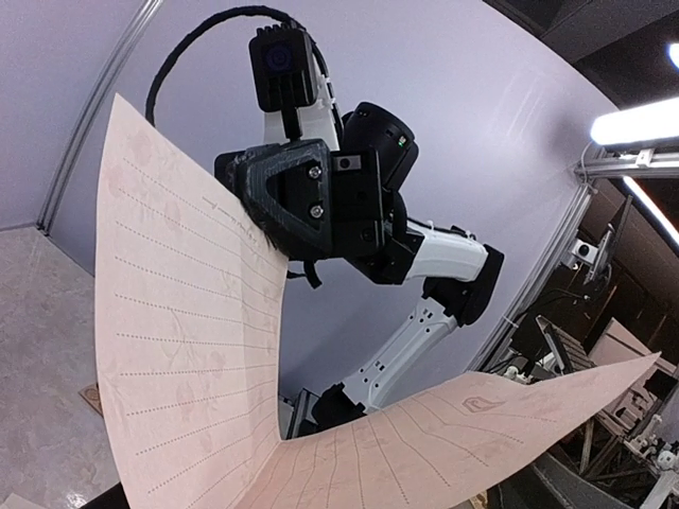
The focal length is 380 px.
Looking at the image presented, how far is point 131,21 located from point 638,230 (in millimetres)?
4876

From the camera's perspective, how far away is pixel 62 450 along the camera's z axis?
30.4cm

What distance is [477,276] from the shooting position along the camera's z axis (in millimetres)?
476

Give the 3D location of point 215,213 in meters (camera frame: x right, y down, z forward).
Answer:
(-0.040, -0.013, 0.116)

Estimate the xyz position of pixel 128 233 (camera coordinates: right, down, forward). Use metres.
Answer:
(-0.047, -0.005, 0.074)

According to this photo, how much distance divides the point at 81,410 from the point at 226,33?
0.725m

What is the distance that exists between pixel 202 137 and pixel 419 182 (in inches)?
17.33

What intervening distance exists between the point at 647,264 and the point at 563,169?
437.6cm

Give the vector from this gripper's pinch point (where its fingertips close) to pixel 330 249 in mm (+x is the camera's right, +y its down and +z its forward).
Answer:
(-7, -53, 101)

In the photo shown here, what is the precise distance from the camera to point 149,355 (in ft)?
0.249

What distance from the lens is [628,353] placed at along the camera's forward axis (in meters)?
3.236

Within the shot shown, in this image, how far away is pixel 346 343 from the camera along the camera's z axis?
75.9cm

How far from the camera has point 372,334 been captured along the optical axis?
0.755 m

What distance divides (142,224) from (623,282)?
17.588 ft

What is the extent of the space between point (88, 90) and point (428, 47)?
0.730 m

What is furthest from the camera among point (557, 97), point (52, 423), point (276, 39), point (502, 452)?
point (557, 97)

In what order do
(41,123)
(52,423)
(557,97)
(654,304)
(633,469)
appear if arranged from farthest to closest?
(654,304)
(633,469)
(557,97)
(41,123)
(52,423)

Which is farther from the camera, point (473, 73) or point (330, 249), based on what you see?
point (473, 73)

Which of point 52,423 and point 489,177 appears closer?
point 52,423

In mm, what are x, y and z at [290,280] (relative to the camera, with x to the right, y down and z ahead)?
(-99, 50, 733)

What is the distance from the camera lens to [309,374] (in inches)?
30.42

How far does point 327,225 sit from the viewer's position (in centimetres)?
19.4

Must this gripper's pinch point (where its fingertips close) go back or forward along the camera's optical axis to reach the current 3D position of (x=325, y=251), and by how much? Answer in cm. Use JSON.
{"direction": "forward", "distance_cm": 9.8}

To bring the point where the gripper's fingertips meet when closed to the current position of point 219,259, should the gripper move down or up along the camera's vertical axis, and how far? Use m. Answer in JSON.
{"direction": "up", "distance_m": 0.049}

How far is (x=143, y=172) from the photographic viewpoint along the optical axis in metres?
0.081

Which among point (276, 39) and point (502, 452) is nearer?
point (502, 452)

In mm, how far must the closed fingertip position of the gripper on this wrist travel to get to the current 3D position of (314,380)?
717
